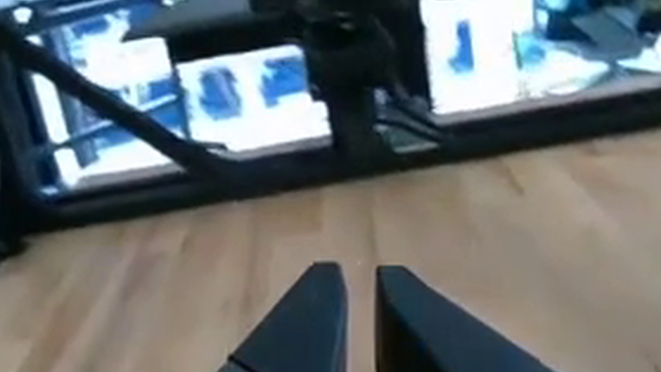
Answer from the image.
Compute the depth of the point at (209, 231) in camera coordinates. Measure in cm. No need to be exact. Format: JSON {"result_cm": 70}
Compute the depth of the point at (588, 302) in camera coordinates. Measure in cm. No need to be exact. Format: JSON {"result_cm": 48}
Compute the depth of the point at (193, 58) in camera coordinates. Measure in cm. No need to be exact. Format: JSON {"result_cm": 108}
